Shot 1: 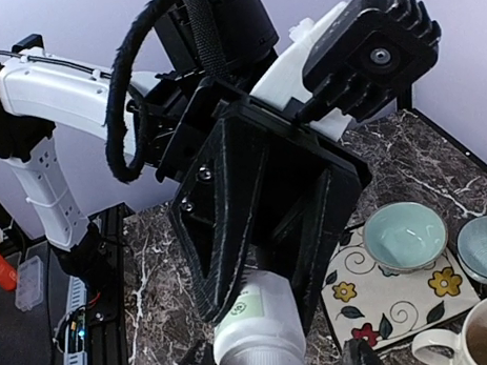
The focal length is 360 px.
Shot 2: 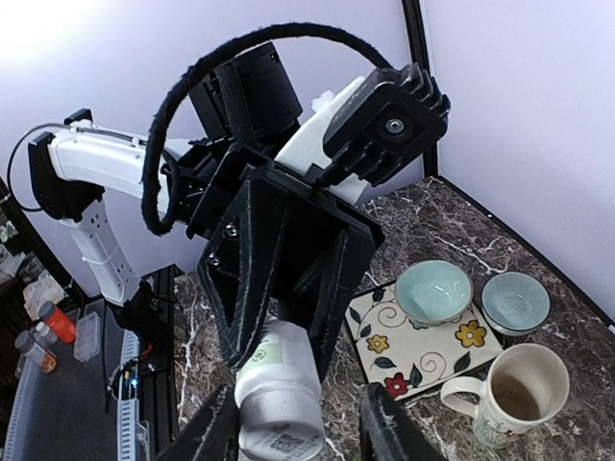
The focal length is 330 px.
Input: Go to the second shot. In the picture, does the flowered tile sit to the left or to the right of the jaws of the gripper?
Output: right
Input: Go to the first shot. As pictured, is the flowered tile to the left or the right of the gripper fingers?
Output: right
